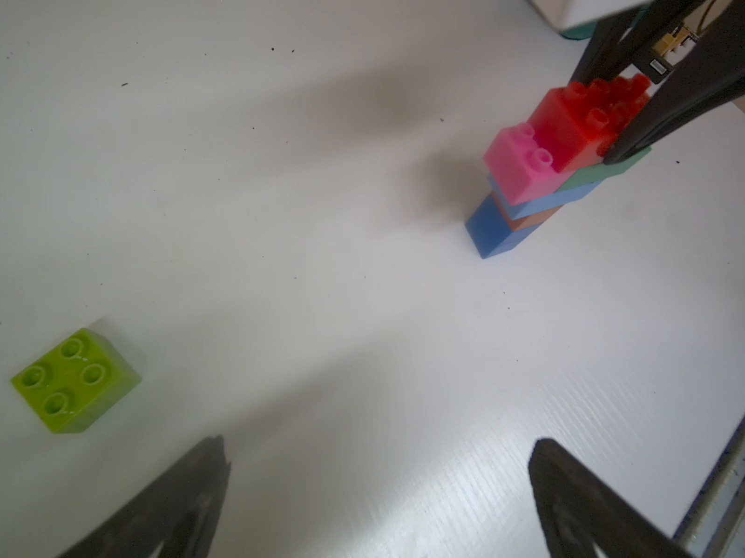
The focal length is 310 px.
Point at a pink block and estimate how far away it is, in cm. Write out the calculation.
Location: (518, 161)
Endpoints: (495, 138), (549, 194)
Size in the image = sqrt((549 - 495)^2 + (194 - 138)^2) = 78 px
Physical size: about 4.1 cm
Depth = focal length * physical size / size in the image = 310 * 4.1 / 78 = 16.3 cm
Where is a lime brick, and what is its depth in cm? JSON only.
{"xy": [80, 376], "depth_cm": 14.2}
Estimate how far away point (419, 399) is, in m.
0.19
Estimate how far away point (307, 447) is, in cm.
16.6
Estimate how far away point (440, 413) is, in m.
0.19
